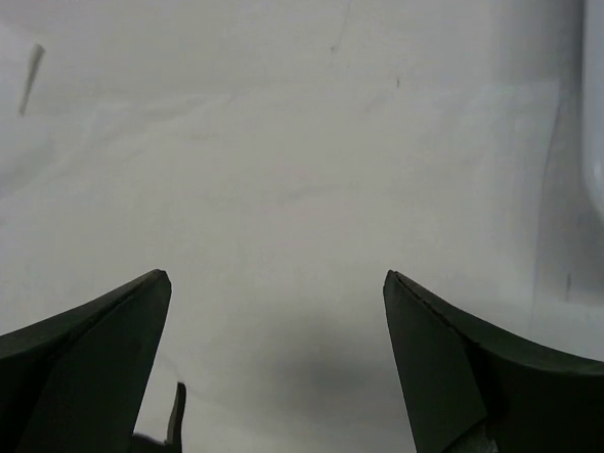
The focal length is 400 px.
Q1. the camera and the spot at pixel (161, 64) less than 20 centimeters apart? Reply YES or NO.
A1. NO.

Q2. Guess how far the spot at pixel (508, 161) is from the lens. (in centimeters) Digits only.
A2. 23.1

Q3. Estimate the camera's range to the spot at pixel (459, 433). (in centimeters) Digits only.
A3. 8.5

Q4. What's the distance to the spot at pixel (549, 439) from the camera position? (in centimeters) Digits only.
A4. 5.8

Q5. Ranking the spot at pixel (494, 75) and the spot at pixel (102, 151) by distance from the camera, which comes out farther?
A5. spot at pixel (102, 151)

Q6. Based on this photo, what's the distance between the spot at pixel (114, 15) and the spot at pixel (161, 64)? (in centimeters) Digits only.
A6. 5.9

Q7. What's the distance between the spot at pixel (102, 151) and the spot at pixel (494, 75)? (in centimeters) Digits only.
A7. 26.4

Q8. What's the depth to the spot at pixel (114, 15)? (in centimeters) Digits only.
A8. 29.6

